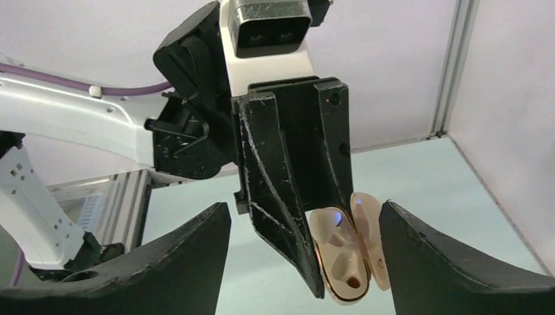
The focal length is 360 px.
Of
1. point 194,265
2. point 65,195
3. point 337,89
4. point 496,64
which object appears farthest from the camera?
point 65,195

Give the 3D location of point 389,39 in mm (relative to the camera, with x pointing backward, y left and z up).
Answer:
(-717, -232, 243)

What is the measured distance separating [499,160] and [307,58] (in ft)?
1.92

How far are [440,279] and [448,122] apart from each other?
858 millimetres

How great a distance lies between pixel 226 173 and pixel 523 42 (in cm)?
63.4

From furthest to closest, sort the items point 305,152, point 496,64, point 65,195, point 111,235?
point 65,195 > point 111,235 > point 496,64 > point 305,152

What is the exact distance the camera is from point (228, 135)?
33.2cm

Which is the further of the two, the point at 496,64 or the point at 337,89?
the point at 496,64

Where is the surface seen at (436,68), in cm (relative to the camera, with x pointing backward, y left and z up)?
(-77.2, -35.8, 19.9)

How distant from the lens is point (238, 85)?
0.763 ft

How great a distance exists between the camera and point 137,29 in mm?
663

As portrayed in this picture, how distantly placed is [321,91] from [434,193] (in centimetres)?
58.1

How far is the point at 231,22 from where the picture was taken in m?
0.20

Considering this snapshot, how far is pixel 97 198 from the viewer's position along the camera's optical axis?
83.1cm

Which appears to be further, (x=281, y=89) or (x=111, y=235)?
(x=111, y=235)

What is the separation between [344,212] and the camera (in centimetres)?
19.5

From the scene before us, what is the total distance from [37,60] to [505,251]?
2.992 feet

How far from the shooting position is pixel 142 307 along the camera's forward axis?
7.2 cm

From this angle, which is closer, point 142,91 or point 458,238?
point 142,91

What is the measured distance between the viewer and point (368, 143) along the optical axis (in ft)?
2.95

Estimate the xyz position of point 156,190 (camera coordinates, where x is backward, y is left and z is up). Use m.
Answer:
(-0.832, 0.276, -0.075)

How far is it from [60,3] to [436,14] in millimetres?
681

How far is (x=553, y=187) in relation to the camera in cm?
51.7
